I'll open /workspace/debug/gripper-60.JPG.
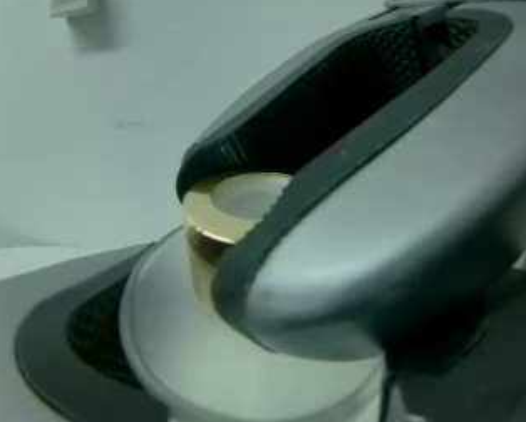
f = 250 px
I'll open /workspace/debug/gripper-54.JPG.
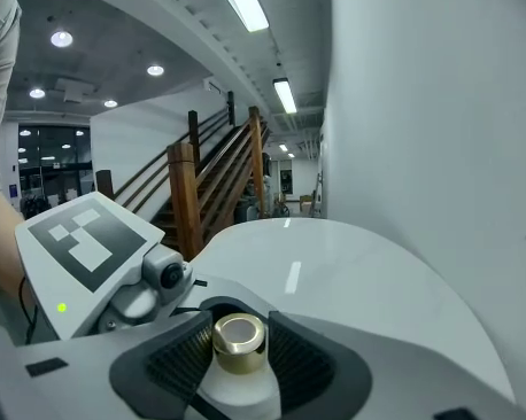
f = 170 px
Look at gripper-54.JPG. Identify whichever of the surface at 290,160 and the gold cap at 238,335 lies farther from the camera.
The surface at 290,160
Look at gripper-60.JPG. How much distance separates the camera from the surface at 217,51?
14.7 in
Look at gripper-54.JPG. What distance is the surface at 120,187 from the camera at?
78.7 in
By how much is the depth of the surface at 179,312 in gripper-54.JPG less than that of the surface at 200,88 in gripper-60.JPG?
11.9 in
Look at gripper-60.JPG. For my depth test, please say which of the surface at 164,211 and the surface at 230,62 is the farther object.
The surface at 164,211
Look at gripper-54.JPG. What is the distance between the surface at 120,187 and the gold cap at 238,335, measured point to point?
109.3 in
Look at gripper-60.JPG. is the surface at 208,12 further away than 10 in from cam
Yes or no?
Yes
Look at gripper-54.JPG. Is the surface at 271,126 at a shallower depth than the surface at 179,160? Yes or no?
No
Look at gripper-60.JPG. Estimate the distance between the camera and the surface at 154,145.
18.3 in
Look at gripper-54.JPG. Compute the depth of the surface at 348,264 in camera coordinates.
15.3 in
